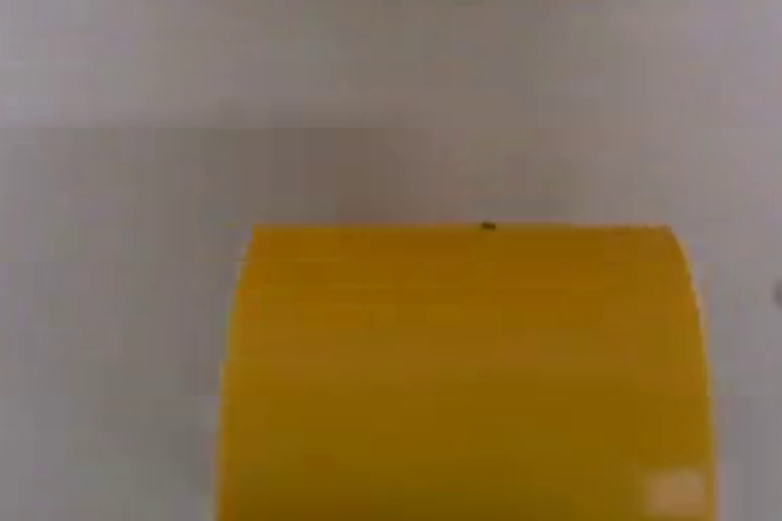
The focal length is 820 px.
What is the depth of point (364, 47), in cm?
8.1
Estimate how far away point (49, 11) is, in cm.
7.9
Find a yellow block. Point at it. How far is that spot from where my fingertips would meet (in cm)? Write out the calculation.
Where the fingertips would meet: at (459, 499), depth ~ 9.5 cm
Yellow block: at (469, 425), depth ~ 5.8 cm
Ahead = object depth - fingertip depth = 5.8 - 9.5 = -3.7 cm
Right of the fingertips ~ 0.1 cm
Down from the fingertips ~ -1.9 cm
Straight-line distance = sqrt(ahead**2 + right**2 + down**2) = sqrt((-3.7)**2 + 0.1**2 + (-1.9)**2) = 4.2 cm
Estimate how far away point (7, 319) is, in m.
0.092
